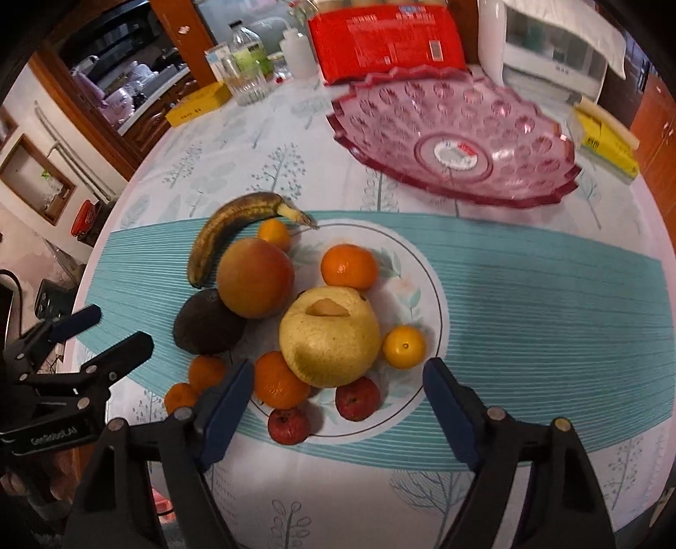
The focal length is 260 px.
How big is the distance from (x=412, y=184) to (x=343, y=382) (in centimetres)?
14.5

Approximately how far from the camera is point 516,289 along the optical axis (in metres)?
0.191

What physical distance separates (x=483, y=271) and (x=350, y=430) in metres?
0.176

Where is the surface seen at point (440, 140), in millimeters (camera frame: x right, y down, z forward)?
(129, -190, 268)

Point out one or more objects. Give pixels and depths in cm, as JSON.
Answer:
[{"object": "teal placemat", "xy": [549, 296], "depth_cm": 18.1}]

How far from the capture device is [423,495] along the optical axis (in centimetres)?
14.7

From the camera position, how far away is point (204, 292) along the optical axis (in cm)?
19.9

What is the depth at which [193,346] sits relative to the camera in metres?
0.194

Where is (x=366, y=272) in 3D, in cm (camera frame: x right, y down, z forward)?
(2.1, -1.3, 19.1)

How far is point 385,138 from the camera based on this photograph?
258 mm

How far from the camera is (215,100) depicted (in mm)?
432

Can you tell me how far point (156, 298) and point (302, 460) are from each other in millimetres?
256

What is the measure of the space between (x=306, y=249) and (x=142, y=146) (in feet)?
4.789

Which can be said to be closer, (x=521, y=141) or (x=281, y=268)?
(x=281, y=268)

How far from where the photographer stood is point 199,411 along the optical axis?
0.072m

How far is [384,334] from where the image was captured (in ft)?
0.665

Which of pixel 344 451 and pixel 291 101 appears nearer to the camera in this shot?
pixel 344 451

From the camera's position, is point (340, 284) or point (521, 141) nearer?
point (340, 284)
